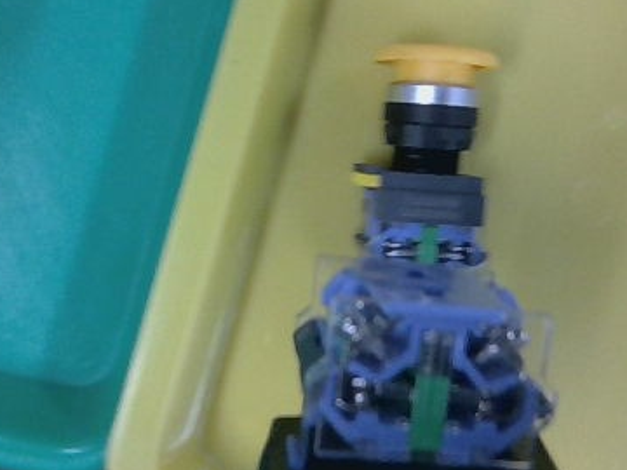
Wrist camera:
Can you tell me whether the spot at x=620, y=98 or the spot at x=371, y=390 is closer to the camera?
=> The spot at x=371, y=390.
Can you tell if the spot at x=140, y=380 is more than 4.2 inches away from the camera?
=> Yes.
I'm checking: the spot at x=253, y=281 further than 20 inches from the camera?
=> No.
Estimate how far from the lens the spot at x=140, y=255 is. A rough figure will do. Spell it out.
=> Ten inches.
